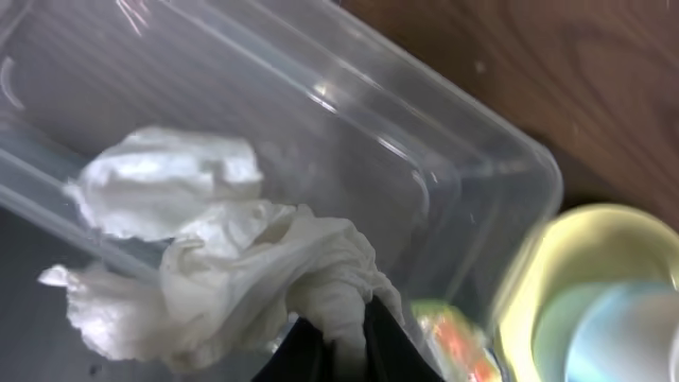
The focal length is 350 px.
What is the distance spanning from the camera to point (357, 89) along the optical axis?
0.24 m

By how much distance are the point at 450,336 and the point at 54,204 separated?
272 millimetres

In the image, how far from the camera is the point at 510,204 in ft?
0.56

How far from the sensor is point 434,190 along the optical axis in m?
0.25

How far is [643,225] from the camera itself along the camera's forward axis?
0.26m

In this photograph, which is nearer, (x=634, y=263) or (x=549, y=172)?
(x=549, y=172)

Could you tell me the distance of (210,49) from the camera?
237 mm

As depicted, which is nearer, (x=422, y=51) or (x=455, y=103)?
(x=455, y=103)

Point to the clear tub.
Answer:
[446, 159]

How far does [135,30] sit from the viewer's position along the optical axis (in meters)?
0.23

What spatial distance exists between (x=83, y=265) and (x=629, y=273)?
0.40 metres

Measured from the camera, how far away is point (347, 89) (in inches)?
9.53

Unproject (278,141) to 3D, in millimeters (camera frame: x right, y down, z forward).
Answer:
(-45, -35, 240)

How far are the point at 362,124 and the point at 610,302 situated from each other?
19.6cm

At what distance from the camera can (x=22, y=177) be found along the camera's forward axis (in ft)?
0.70

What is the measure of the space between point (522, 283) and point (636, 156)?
0.491 ft

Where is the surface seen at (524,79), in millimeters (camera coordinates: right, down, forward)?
(144, -89, 271)

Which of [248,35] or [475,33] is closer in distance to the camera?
[248,35]

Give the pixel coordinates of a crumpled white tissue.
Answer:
(213, 255)
